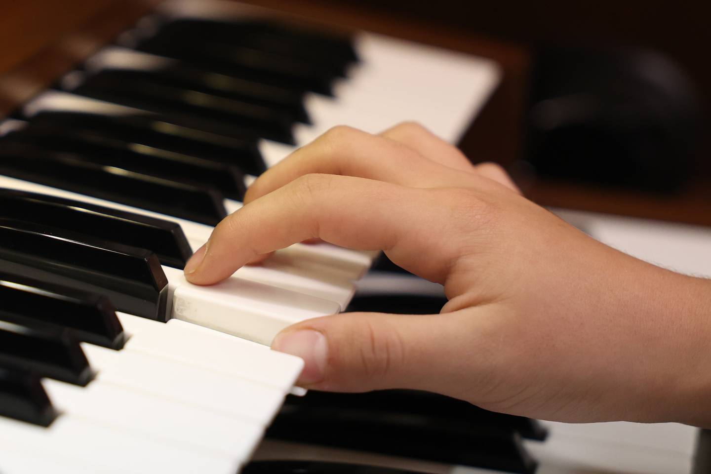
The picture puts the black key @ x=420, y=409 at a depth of 12 inches.
